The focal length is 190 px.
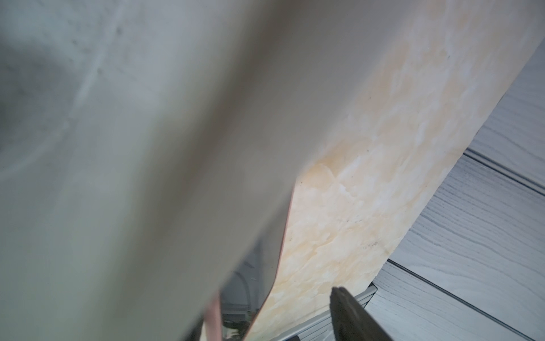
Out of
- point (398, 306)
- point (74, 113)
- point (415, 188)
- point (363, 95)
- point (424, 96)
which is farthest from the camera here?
point (398, 306)

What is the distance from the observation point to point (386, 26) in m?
0.105

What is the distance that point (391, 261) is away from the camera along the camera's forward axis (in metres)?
0.370

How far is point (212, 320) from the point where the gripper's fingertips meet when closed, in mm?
100

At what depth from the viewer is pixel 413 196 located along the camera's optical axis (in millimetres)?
253

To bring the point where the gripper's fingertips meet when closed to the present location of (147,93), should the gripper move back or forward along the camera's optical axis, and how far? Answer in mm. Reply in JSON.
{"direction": "back", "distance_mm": 24}

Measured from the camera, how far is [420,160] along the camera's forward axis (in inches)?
8.19

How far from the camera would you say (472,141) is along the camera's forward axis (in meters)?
0.271

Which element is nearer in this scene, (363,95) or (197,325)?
(197,325)

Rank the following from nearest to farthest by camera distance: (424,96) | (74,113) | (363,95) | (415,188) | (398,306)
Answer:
(74,113)
(363,95)
(424,96)
(415,188)
(398,306)

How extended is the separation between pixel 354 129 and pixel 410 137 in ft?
0.267

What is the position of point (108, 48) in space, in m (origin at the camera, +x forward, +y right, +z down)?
(0.060, -0.051, -0.039)

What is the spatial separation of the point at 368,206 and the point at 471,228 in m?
0.217

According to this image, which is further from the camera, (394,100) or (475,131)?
(475,131)

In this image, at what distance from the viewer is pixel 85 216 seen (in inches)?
3.25

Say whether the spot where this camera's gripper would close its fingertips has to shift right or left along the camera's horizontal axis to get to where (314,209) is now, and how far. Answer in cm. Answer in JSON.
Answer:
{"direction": "right", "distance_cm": 3.7}

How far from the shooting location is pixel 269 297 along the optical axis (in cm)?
20.2

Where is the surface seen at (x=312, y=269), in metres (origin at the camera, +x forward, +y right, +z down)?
(0.215, 0.049, 0.095)

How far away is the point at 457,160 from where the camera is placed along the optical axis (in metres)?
0.263

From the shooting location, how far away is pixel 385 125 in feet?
0.485

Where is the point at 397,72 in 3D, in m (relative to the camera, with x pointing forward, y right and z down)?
(0.126, 0.085, -0.065)

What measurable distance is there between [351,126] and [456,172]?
28.3 centimetres

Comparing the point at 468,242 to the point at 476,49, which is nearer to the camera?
the point at 476,49

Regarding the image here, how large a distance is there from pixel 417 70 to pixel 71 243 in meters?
0.222

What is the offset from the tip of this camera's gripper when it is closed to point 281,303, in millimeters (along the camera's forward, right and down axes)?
(125, 13, 82)

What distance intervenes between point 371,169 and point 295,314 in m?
0.212

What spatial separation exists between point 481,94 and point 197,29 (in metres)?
0.281
